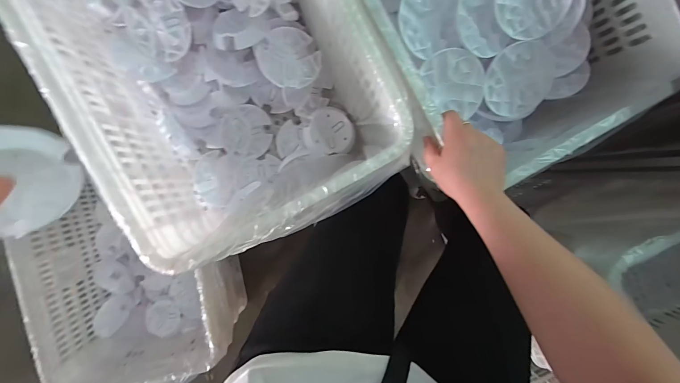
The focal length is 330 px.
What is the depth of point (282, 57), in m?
0.556
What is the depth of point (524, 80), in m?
0.486
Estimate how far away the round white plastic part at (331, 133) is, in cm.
64.5
